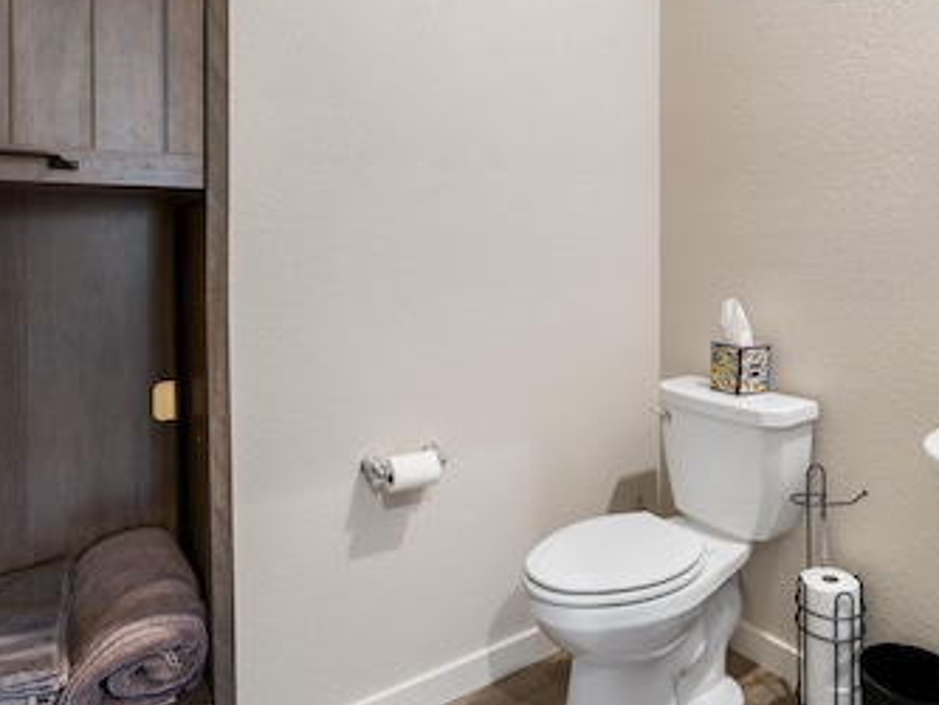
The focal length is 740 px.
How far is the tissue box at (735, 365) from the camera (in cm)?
201.8
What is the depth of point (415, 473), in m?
1.792
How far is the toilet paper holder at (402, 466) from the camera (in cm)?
178.9
